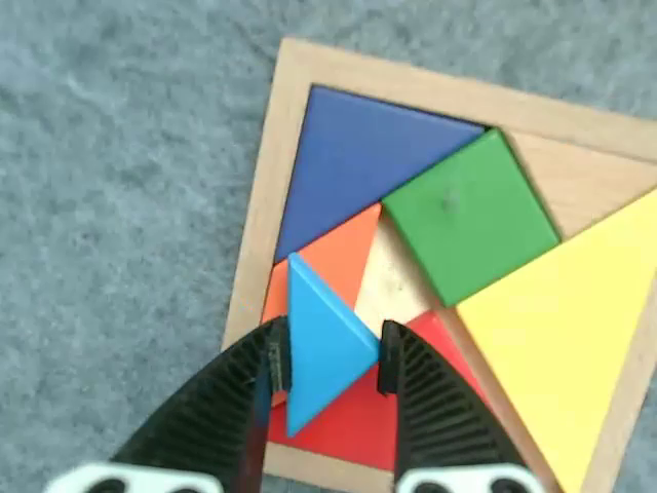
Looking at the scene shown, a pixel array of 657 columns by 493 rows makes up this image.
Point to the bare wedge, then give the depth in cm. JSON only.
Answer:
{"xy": [395, 280], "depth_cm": 13.5}

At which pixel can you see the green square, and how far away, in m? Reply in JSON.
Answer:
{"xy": [472, 216], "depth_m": 0.123}

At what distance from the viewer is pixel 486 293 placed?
4.95 inches

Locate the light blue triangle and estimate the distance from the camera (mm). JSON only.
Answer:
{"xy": [320, 344], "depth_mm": 119}

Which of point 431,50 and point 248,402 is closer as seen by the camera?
point 248,402

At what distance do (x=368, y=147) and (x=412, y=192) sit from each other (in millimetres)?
17

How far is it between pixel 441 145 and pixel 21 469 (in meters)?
0.172

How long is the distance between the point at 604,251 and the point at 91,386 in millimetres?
157

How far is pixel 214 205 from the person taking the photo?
0.138 m

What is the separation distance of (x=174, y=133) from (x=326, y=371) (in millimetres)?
81

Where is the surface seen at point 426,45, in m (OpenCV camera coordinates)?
(0.024, -0.055, 0.128)

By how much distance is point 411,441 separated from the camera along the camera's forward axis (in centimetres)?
8.5

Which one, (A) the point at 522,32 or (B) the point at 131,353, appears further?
(B) the point at 131,353

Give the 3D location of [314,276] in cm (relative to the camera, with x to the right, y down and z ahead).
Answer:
(-0.7, 0.8, 12.5)

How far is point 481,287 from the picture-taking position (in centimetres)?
12.5

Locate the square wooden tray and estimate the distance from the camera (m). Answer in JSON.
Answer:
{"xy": [258, 236], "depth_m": 0.129}

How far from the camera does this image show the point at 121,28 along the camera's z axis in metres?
0.132

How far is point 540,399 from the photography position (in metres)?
0.129

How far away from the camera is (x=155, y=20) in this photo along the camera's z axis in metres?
0.131

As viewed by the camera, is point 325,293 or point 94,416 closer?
point 325,293

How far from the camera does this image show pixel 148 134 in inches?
5.37
